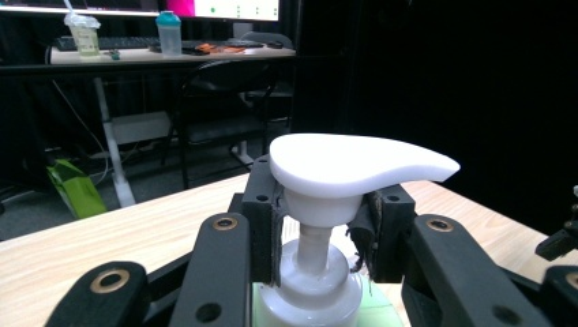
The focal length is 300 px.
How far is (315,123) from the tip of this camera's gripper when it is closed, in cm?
150.0

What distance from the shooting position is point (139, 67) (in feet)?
3.189

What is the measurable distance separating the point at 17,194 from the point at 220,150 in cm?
110.3

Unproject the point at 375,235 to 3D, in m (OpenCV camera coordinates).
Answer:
(0.025, 0.021, 0.086)

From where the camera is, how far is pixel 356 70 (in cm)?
145.4

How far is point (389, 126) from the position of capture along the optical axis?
1466 mm

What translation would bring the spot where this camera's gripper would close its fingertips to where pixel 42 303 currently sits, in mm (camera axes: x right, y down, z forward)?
(-272, 141, 200)

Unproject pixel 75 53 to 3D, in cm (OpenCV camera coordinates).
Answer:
(-82.7, -42.7, 113.6)

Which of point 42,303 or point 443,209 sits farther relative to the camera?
point 443,209

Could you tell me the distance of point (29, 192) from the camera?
4.989 feet

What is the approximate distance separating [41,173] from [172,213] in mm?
1198

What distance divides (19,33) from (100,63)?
2.778ft

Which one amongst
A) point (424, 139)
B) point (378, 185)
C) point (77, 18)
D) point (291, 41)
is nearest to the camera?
point (378, 185)

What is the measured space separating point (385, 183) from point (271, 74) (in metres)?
1.312

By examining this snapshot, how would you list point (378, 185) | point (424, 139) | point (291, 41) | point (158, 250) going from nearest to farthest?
1. point (378, 185)
2. point (158, 250)
3. point (424, 139)
4. point (291, 41)

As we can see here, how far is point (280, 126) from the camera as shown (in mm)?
2576

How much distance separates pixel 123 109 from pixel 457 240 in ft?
6.847

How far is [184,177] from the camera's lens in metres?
1.346

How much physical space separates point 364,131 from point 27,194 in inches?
70.72

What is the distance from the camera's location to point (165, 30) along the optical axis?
3.708 feet

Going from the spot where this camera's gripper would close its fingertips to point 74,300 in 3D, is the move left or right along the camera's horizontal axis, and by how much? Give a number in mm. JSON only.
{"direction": "left", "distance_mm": 47}

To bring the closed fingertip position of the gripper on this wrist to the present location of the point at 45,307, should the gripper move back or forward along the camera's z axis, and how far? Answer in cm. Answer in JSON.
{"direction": "forward", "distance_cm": 19.6}

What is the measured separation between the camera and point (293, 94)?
4.813 feet

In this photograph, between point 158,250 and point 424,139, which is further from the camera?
point 424,139

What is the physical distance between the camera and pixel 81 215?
1.204 m

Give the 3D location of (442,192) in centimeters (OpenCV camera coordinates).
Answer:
(29.0, 5.5, 55.8)

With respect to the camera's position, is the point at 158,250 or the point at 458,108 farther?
the point at 458,108
